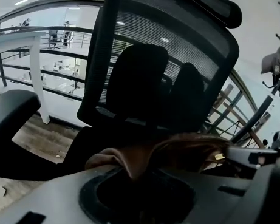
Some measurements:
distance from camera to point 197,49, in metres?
Roughly 0.231 metres
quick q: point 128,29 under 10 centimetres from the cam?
No
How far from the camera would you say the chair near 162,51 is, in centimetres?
Roughly 21.9 centimetres
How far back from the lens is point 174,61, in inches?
Roughly 9.3 inches
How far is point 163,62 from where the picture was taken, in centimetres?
Roughly 23.2 centimetres
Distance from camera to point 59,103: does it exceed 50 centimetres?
Yes
